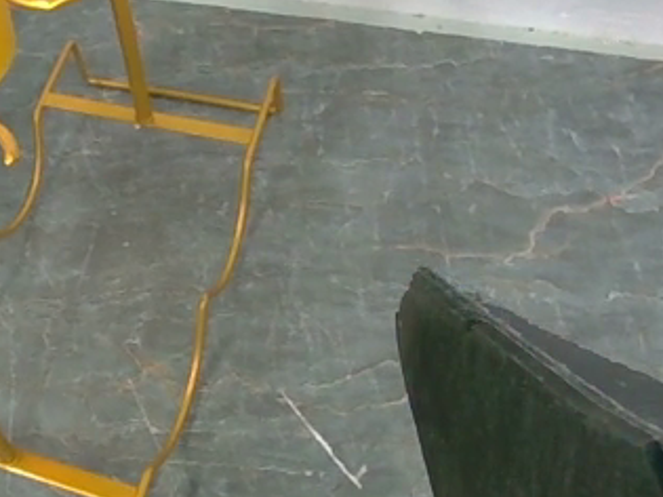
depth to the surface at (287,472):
51 centimetres
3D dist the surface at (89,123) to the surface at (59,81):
5 centimetres
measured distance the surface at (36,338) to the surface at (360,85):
28 centimetres
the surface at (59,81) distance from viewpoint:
65 centimetres
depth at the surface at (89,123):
63 centimetres
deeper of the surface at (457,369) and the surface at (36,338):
the surface at (36,338)
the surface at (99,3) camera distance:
69 centimetres
